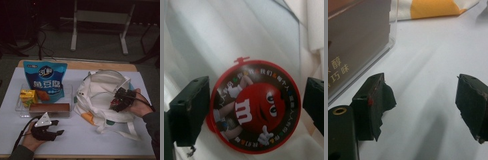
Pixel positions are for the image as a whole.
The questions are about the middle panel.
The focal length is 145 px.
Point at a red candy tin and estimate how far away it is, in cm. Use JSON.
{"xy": [254, 107], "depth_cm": 9.6}
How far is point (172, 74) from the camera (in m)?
0.12
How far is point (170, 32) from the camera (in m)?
0.16
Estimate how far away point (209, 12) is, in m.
0.17
